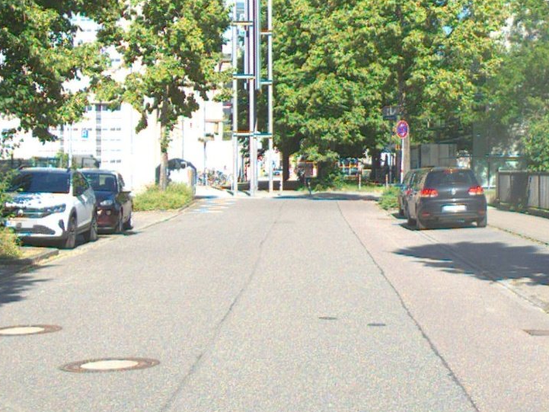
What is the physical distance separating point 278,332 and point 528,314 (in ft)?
9.87

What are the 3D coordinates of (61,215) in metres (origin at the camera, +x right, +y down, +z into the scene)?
(-4.04, 0.17, 23.65)

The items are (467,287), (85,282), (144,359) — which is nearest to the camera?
(144,359)

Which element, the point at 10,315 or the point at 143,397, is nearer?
the point at 143,397

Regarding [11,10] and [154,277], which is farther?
[11,10]

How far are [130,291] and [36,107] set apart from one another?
8014 mm

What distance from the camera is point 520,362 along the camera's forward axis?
9576mm

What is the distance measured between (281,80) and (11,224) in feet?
153

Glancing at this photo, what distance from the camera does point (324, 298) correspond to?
14.2m

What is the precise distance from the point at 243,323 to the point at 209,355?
2.09 m

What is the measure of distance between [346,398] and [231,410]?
2.73 feet

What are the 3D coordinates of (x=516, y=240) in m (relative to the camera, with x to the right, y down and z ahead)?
(4.75, 0.64, 23.94)

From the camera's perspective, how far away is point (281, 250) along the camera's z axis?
22.2 meters

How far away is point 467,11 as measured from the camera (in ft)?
149

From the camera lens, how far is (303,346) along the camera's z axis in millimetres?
10444

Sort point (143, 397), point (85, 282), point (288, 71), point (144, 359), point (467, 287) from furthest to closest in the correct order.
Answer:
point (288, 71)
point (85, 282)
point (467, 287)
point (144, 359)
point (143, 397)

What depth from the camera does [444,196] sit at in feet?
97.8

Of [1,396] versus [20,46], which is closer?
[1,396]

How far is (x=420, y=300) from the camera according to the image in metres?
14.0

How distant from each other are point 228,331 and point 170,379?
237 centimetres

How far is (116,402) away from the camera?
26.5 feet

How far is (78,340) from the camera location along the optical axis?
11.1 metres

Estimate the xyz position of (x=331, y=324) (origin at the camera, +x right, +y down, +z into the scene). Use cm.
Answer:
(56, 109, 1195)
